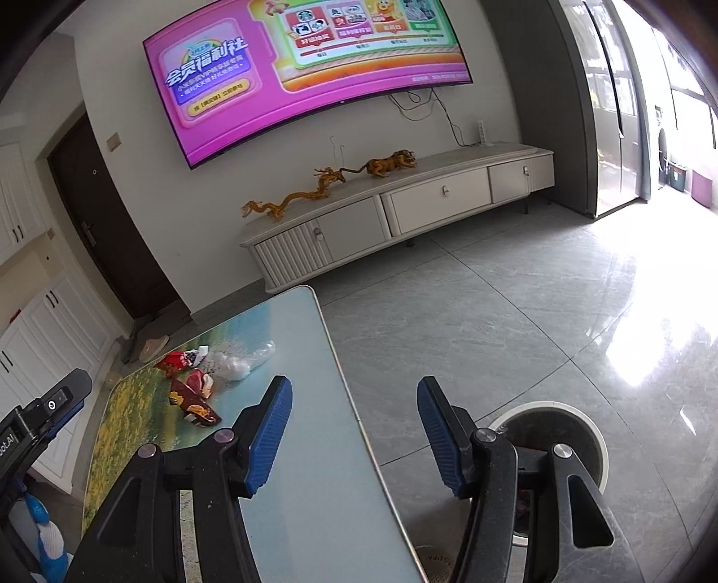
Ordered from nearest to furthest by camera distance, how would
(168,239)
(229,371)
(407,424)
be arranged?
(229,371), (407,424), (168,239)

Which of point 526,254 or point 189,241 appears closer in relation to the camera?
point 526,254

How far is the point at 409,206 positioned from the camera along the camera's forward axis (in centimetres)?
119.6

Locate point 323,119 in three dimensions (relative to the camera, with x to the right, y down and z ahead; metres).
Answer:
(-0.150, -0.936, 1.101)

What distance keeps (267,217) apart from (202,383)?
1093 millimetres

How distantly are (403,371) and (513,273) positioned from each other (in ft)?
2.142

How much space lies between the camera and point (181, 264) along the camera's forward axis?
1336mm

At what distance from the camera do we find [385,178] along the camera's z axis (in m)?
1.172

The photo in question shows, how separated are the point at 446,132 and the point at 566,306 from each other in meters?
1.136

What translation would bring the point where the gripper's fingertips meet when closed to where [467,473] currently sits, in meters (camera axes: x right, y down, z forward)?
(0.031, 0.010, -0.065)

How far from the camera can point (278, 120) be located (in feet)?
3.269

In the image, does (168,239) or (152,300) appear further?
(152,300)

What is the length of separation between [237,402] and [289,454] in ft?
0.395

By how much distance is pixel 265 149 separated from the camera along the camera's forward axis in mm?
1110

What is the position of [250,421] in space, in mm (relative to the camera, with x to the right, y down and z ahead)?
(-36, 38, 86)

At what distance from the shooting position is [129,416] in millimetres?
377

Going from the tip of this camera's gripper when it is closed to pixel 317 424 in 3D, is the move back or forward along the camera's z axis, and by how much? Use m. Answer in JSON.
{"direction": "forward", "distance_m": 0.148}

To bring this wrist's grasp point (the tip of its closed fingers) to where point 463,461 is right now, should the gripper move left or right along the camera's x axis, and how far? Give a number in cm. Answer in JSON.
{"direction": "right", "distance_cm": 3.1}

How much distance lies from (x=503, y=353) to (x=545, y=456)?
826 millimetres

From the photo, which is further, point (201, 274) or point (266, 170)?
point (201, 274)

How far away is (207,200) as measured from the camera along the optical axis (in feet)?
3.858

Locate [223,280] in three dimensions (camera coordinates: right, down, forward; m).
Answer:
(-0.753, -0.184, 1.459)

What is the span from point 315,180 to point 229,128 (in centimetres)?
51.5

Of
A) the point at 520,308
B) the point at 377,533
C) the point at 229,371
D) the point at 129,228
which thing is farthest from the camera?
the point at 129,228

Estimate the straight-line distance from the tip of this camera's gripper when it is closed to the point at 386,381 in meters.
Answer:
0.747

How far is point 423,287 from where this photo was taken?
45.09 inches

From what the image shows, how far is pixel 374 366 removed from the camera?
910 millimetres
